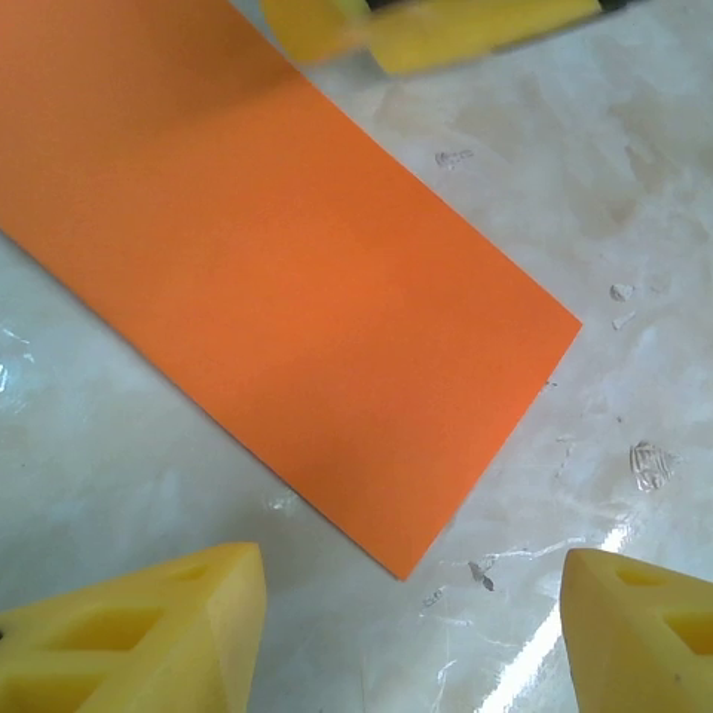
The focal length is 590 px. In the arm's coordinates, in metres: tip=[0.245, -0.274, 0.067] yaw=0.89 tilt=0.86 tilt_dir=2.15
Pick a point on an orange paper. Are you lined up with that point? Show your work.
Orange paper: pixel (137, 137)
Spot straight below the gripper: (339, 574)
Gap right in the image ≈ -0.063 m
Gap up in the image ≈ 0.114 m
Image right, in the arm's axes = (cos(yaw), sin(yaw)) = (cos(0.89), sin(0.89)) = (0.629, 0.777)
Image up, in the arm's axes = (-sin(yaw), cos(yaw)) = (-0.777, 0.629)
Move = gap right × image right + gap up × image up = -0.063 × (0.629, 0.777) + 0.114 × (-0.777, 0.629) = (-0.128, 0.023) m
New position = tip + move = (0.245, -0.274) + (-0.128, 0.023) = (0.117, -0.251) m
Distance to move = √((-0.128)² + 0.023²) = 0.130 m
Lined up (within 0.02 m)? 0.130 ≥ 0.02, so no
